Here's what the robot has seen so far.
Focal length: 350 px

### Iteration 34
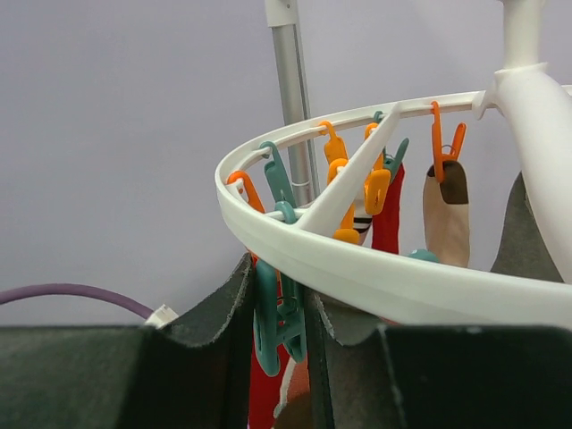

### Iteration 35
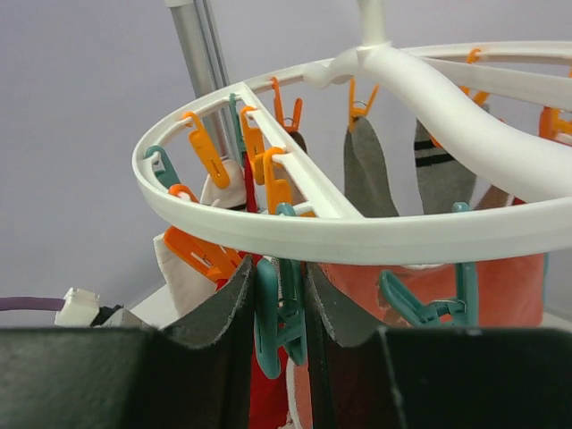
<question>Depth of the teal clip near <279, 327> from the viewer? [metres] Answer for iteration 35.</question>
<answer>0.136</answer>
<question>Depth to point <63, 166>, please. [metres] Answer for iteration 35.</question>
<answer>0.642</answer>
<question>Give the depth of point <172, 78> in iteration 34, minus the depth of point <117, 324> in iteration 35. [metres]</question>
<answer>0.453</answer>
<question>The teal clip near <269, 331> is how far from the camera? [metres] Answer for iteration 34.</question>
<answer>0.139</answer>
